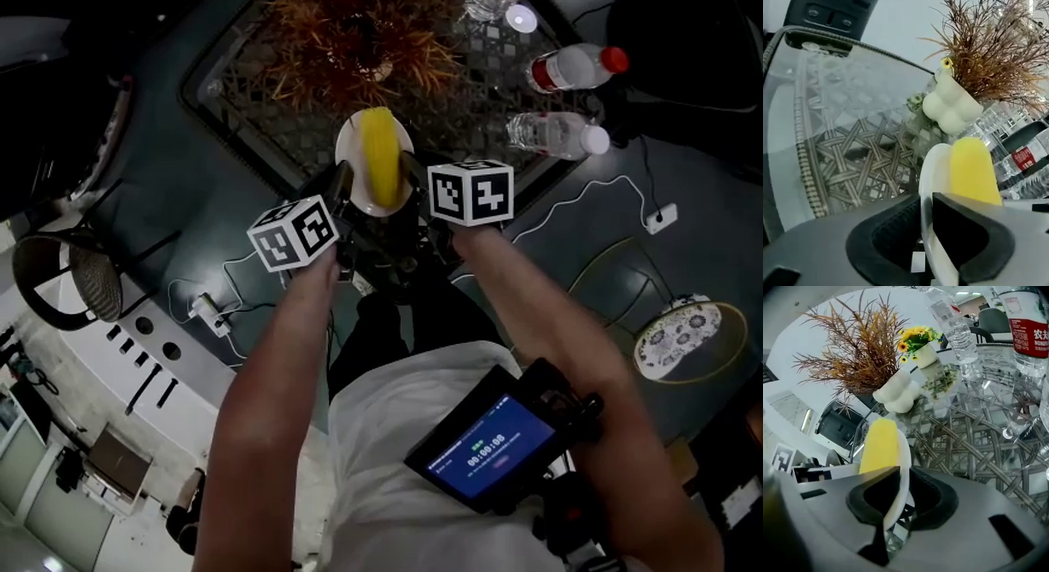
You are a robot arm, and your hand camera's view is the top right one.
Which of the plate near (935,167) and the white vase near (949,103) is at the front, depth-wise?
(1) the plate
(2) the white vase

(1) the plate

Set the gripper width for the white vase near (949,103): how wide is it?
(1) 16.9cm
(2) 8.5cm

(2) 8.5cm

